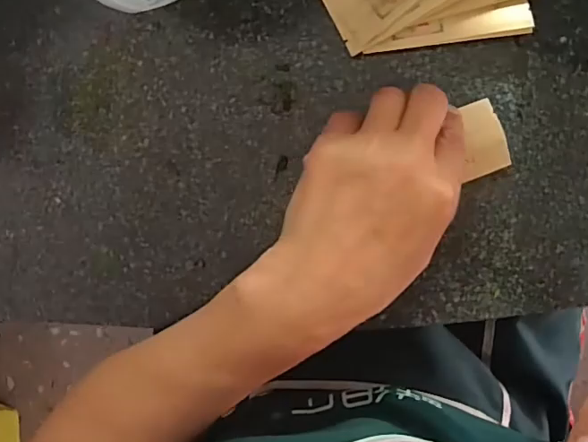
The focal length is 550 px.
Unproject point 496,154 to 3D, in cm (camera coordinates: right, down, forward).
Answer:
(12.4, -3.8, 31.8)

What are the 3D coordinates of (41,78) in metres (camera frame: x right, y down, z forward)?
(-0.185, -0.101, 0.363)

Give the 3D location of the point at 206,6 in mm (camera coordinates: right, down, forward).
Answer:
(-57, -141, 341)

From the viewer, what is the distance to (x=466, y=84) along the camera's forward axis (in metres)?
0.323

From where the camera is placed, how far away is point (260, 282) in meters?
0.258

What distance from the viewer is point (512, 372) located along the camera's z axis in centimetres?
42.6

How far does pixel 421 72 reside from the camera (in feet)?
1.072

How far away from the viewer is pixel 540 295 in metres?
0.329

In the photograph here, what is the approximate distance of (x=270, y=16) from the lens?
335 millimetres

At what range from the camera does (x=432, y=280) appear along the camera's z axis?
33.7cm

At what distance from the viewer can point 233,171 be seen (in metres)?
0.349

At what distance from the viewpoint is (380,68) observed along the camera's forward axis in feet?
1.083
